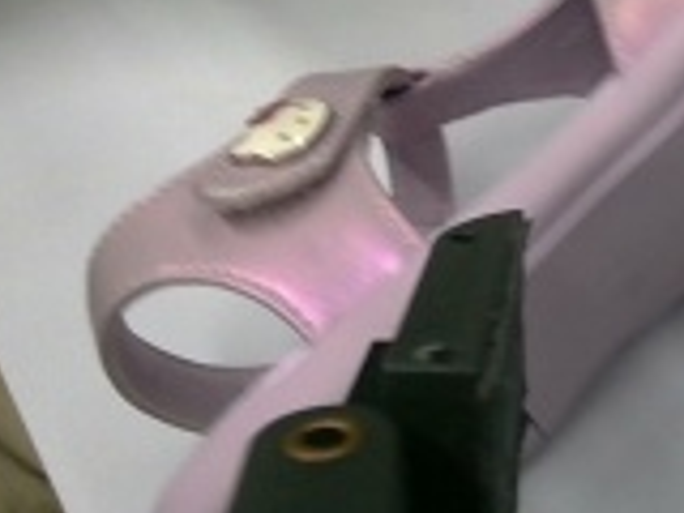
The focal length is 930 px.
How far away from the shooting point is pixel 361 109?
151 millimetres

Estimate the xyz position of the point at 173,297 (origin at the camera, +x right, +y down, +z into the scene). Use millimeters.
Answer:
(-37, 9, 230)

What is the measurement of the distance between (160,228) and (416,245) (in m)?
0.039

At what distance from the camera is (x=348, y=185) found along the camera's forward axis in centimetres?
14.2

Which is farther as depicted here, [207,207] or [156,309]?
[156,309]

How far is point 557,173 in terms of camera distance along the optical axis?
127 millimetres

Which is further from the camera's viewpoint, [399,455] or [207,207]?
[207,207]

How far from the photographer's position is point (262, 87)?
0.269 meters

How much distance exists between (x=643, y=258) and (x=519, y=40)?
0.169 feet

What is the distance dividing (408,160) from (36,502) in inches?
8.34

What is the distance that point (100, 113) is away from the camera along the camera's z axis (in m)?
0.290

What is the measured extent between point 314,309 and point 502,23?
145 millimetres

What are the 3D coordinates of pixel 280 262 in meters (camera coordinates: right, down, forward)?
(-0.008, 0.001, 0.138)

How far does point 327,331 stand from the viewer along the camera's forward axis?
13.0cm

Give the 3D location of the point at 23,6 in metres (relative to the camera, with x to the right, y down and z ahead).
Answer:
(-0.106, -0.086, 0.349)

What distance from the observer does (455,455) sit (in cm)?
7.4

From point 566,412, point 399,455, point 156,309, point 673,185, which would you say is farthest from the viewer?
point 156,309

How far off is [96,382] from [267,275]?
0.312 ft

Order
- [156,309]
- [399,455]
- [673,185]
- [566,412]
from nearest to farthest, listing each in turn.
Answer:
1. [399,455]
2. [673,185]
3. [566,412]
4. [156,309]

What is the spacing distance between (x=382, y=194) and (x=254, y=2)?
0.582 ft

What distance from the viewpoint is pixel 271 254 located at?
0.457 ft

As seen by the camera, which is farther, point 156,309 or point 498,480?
point 156,309

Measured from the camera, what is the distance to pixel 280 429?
2.94 inches
